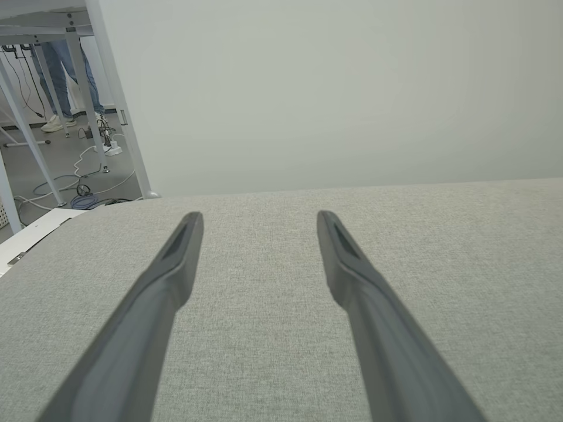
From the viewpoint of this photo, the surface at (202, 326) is 23.9 cm away.
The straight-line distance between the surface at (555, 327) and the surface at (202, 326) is 27.6 cm.
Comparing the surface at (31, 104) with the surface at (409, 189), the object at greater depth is the surface at (31, 104).
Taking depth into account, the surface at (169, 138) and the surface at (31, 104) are 238.2 cm apart.
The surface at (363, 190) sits 44.7 cm from the camera.
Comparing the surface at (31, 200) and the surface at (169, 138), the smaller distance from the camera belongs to the surface at (169, 138).
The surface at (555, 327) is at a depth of 23.4 cm.
